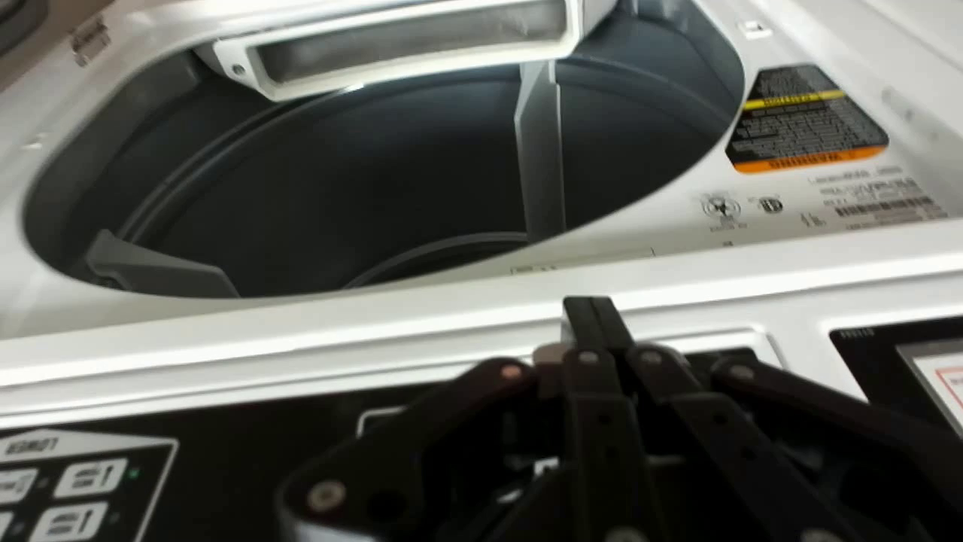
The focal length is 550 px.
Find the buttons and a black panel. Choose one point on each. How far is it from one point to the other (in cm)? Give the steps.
Buttons: at (91, 479), depth: about 19.0 cm
Black panel: at (256, 444), depth: about 19.2 cm
Gap across the image: about 5.7 cm
Depth gap = 19.2 - 19.0 = 0.2 cm
Total distance = sqrt(gap across the image^2 + depth gap^2) = sqrt(5.7^2 + 0.2^2) = 5.7 cm
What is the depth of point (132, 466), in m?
0.19
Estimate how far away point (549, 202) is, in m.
0.89
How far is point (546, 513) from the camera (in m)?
0.08
